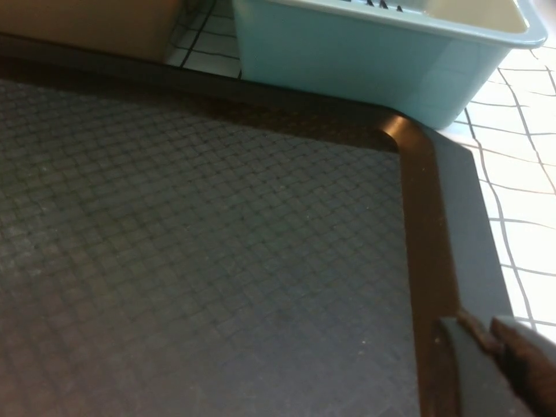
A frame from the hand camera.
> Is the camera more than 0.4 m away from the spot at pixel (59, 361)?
Nope
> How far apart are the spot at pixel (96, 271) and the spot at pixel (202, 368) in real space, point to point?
0.068 m
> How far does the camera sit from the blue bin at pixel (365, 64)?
0.338 m
